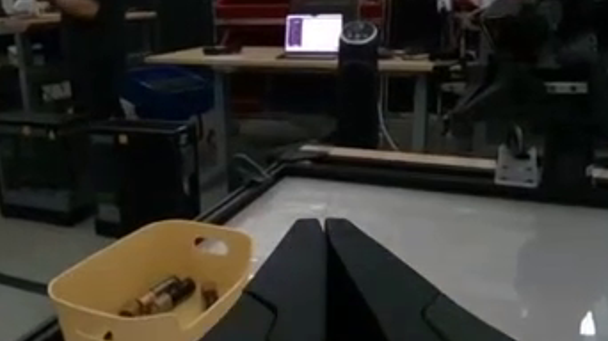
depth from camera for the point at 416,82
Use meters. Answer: It's roughly 3.283 meters from the lens.
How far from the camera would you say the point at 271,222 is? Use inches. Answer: It's about 25.9 inches away.
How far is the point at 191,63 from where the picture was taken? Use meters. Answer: It's about 3.257 meters away.
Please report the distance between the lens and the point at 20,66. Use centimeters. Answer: That's 340.6 centimeters.
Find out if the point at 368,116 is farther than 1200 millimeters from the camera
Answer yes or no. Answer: Yes
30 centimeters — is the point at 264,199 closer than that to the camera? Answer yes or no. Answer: No
